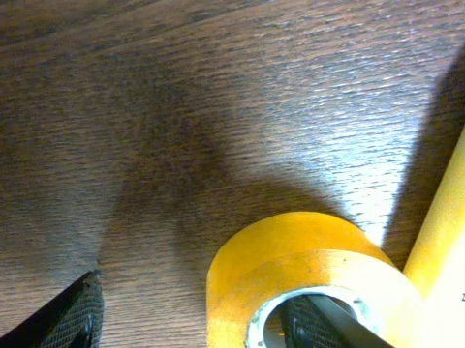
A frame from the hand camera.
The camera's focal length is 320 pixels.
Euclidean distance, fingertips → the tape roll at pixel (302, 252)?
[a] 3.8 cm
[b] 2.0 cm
a

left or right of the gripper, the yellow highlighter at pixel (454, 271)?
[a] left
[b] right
b

